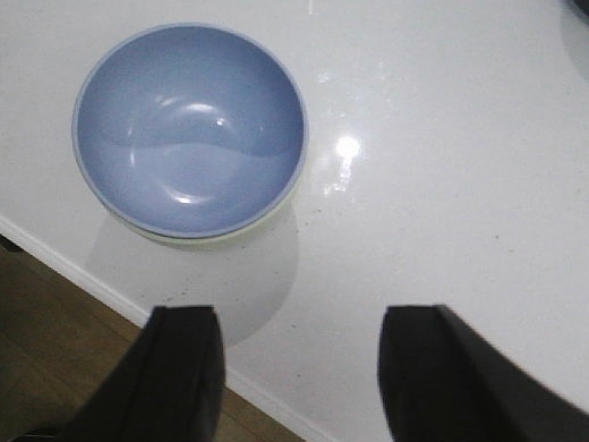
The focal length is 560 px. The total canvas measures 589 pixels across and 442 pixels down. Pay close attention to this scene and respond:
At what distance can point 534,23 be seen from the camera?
456mm

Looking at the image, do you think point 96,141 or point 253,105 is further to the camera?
point 253,105

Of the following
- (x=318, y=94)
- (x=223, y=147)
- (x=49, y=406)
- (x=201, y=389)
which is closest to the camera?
(x=201, y=389)

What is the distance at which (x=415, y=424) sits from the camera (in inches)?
3.44

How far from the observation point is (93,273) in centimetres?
36.4

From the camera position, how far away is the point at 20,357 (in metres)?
1.08

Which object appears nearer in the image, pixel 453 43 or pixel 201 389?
pixel 201 389

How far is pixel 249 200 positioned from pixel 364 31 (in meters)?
0.19

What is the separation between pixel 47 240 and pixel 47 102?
0.381ft

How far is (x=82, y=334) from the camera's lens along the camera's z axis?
3.608 ft

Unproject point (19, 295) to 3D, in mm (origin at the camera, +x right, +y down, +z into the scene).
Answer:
(-555, 149, 1136)

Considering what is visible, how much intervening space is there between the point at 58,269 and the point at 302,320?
0.16 meters

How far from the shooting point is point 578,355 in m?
0.34

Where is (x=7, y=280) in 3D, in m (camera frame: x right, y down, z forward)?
(-0.588, 0.121, 1.150)

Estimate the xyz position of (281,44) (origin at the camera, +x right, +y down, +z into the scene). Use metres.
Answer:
(-0.011, -0.143, 0.447)

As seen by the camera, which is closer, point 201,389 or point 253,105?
point 201,389

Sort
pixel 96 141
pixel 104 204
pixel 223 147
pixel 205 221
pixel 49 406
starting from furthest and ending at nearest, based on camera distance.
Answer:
pixel 49 406, pixel 223 147, pixel 205 221, pixel 96 141, pixel 104 204

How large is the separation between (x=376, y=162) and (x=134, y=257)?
7.08 inches

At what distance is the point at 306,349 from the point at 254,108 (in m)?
0.16

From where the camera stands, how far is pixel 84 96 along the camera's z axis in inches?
12.53

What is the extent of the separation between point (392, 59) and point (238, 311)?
0.766ft

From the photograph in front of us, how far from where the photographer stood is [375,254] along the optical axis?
36.8cm

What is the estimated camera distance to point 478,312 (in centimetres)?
35.2
